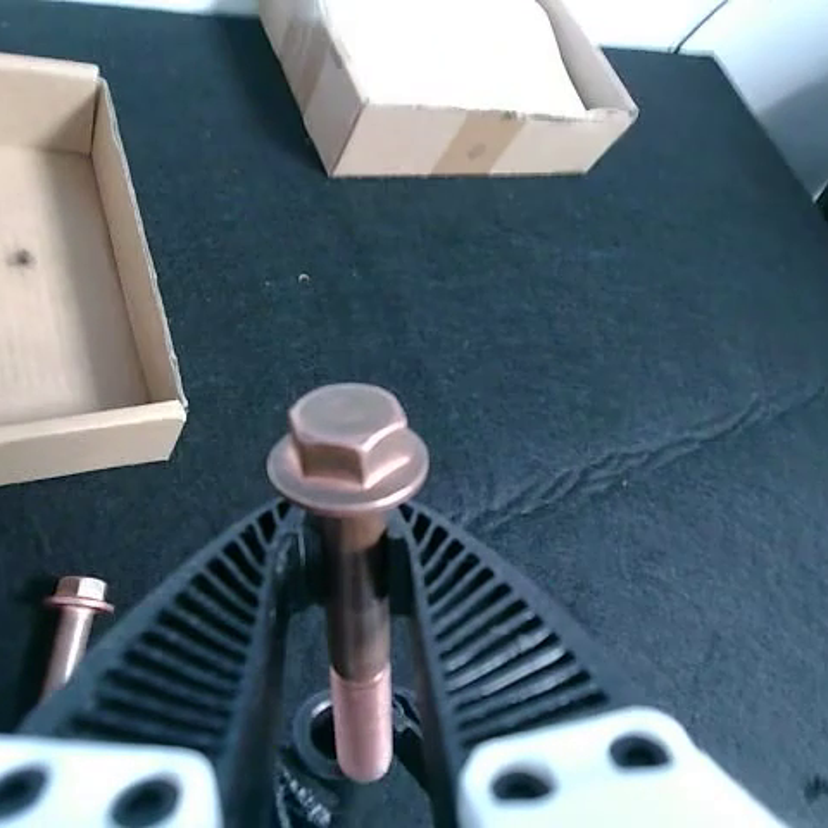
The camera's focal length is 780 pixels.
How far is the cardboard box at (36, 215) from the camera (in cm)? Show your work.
Actual span ≈ 14.9 cm
Edges: (36, 59), (36, 478)
Span in the image = 478 - 59 = 419 px
Depth = focal length * actual span / span in the image = 780 * 14.9 / 419 = 27.7 cm
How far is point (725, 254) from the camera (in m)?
0.513
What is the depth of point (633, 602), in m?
0.348
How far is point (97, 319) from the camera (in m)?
0.289
